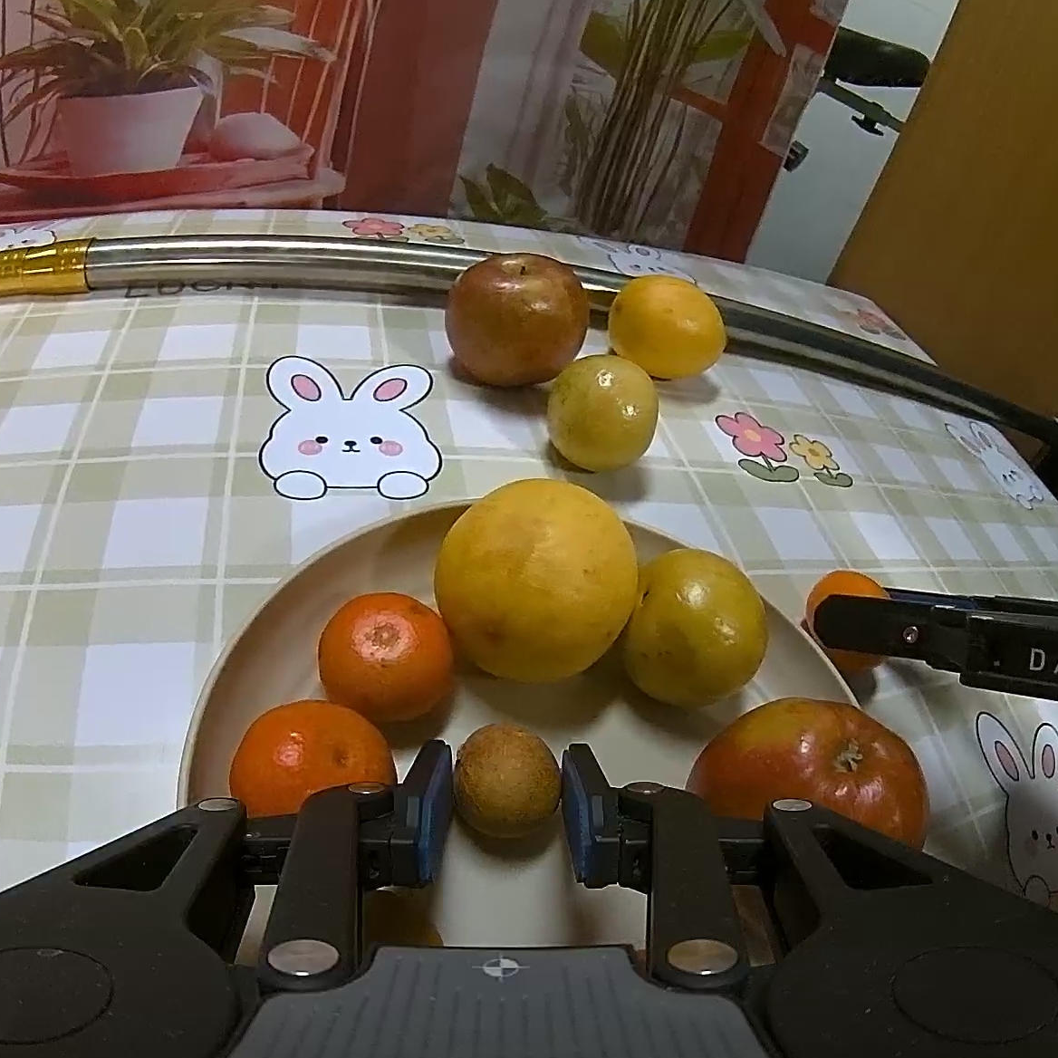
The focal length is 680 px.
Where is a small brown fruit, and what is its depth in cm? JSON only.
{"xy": [507, 775], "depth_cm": 14.1}
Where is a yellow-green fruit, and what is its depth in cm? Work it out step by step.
Position in the image: (694, 640)
Opposite edges: (678, 705), (718, 555)
Apparent size = sqrt((718 - 678)^2 + (705 - 555)^2) = 155 px
Real size: about 4.5 cm
Distance from the camera = focal length * real size / apparent size = 680 * 4.5 / 155 = 19.7 cm
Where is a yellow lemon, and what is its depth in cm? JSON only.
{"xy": [663, 322], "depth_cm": 30.9}
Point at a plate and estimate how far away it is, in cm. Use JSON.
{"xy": [507, 894], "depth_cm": 16.2}
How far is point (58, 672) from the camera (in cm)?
16.9
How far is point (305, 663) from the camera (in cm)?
17.5
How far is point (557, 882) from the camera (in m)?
0.17
